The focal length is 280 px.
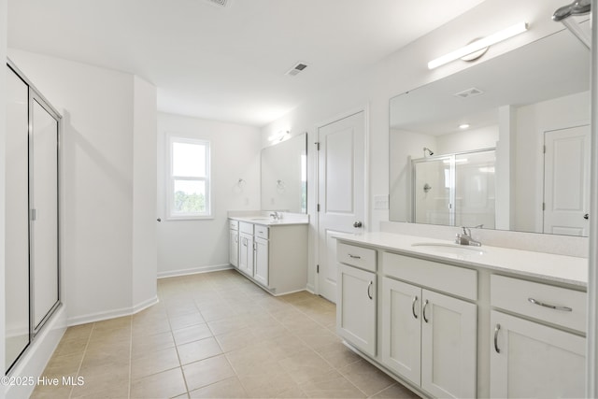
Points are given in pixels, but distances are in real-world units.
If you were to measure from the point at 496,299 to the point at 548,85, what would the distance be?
1.23 metres

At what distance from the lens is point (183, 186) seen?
4.38 metres

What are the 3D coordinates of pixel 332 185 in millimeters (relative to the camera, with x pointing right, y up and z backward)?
(382, 161, -3193)

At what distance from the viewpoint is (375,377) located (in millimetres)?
1805

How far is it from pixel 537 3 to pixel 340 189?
201 centimetres

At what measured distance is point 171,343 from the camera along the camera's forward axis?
2.25 meters

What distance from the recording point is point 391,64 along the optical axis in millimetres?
2451

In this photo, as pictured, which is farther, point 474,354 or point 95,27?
point 95,27

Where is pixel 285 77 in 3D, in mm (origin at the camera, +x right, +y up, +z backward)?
(-143, 1296, -2938)

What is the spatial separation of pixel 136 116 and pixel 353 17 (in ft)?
7.66

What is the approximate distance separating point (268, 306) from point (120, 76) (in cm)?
284

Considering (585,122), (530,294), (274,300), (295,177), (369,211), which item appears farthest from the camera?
(295,177)

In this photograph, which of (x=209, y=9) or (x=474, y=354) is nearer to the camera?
(x=474, y=354)

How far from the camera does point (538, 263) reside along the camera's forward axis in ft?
4.23

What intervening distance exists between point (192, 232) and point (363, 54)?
11.3 ft

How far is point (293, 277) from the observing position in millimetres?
3500

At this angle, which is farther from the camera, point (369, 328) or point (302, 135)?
point (302, 135)

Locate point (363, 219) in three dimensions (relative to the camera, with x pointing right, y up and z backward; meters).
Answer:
(0.64, -0.19, -2.75)

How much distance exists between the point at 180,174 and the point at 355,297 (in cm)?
344

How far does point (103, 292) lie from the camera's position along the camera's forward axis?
2729mm

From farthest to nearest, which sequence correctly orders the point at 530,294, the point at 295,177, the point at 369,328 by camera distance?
the point at 295,177 > the point at 369,328 > the point at 530,294

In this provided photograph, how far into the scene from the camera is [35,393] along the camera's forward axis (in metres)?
1.66

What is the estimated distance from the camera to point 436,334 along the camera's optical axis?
1464 mm
